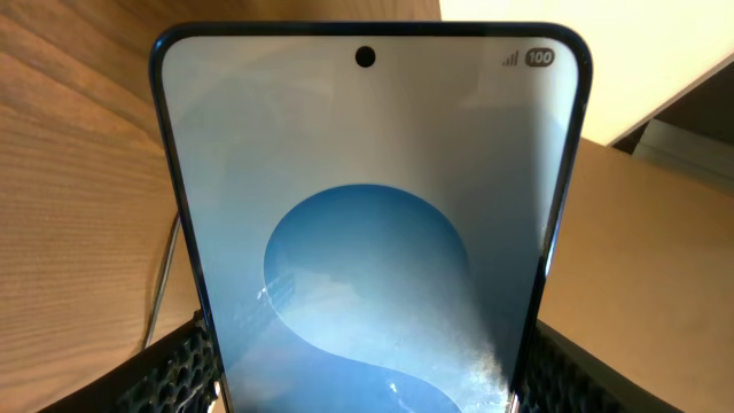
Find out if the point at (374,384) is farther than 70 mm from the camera Yes.
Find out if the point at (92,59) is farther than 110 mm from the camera Yes.
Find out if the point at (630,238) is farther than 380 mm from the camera Yes.
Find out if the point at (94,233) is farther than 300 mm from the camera No.
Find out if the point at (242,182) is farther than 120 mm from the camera No.
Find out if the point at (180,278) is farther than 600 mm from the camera No.
